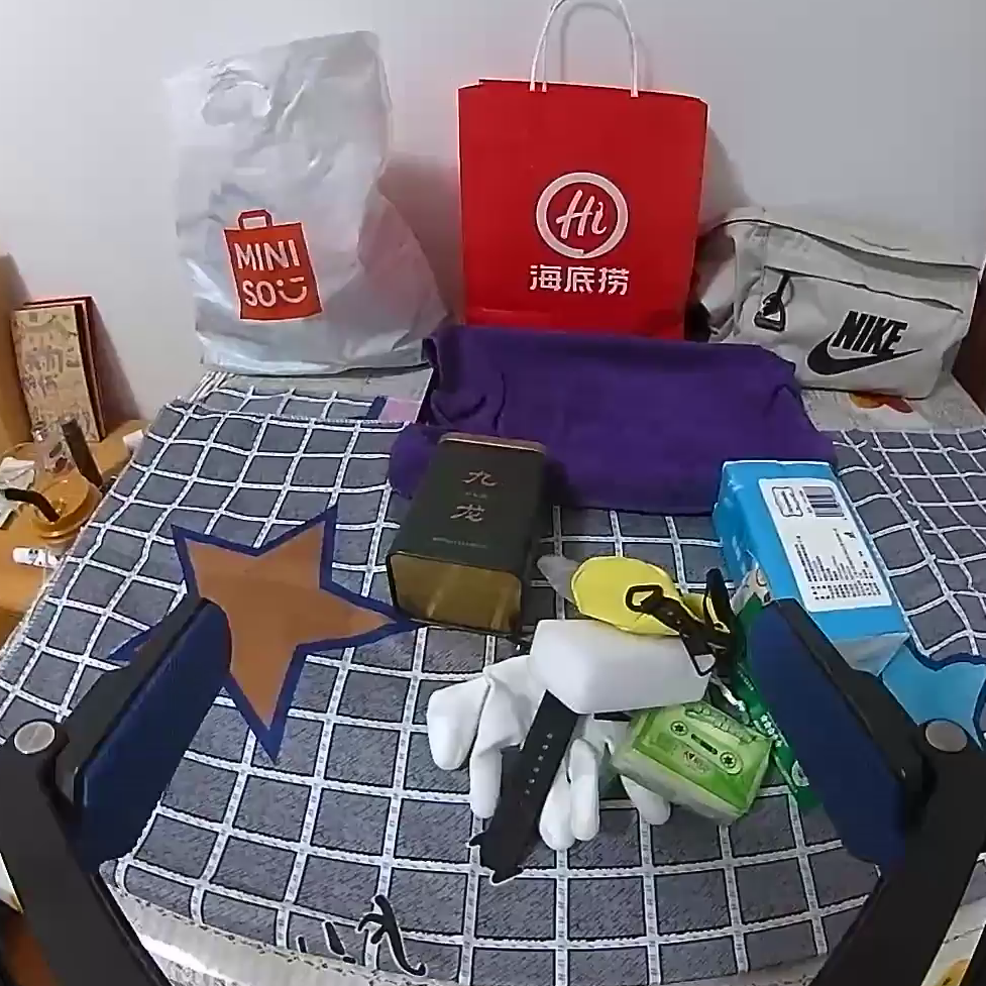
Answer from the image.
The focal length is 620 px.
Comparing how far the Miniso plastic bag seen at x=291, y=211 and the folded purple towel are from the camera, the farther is the folded purple towel.
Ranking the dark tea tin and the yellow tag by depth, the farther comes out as the dark tea tin.
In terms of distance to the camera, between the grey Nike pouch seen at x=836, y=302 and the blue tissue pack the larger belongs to the grey Nike pouch.
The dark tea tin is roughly 80 mm across.
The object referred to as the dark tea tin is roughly 130 mm long.
